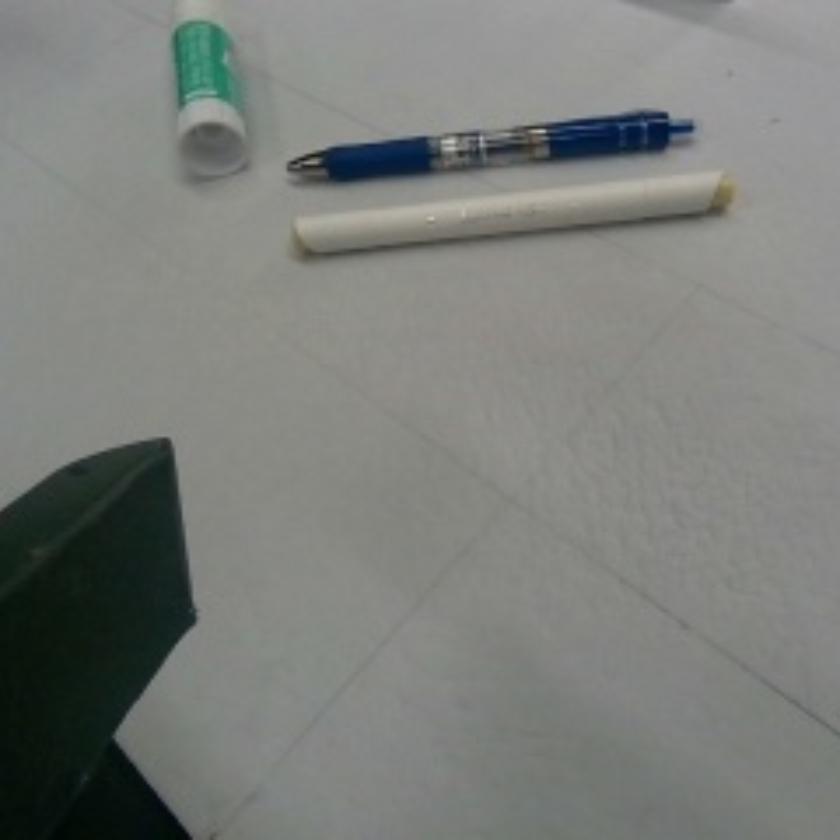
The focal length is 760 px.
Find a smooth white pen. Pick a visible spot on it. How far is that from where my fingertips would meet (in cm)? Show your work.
Where the fingertips would meet: pixel (549, 463), depth ≈ 11.2 cm
Smooth white pen: pixel (694, 194), depth ≈ 24.3 cm
Forward = object depth - fingertip depth = 24.3 - 11.2 = 13.1 cm
Right of the fingertips ≈ 5.7 cm
Down from the fingertips ≈ -7.8 cm
Total distance = √(forward² + right² + down²) = √(13.1² + 5.7² + (-7.8)²) = 16.3 cm
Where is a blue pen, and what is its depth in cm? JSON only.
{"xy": [642, 131], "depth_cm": 26.6}
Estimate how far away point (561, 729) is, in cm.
17.2
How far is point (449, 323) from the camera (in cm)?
23.9
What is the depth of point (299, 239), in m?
0.27
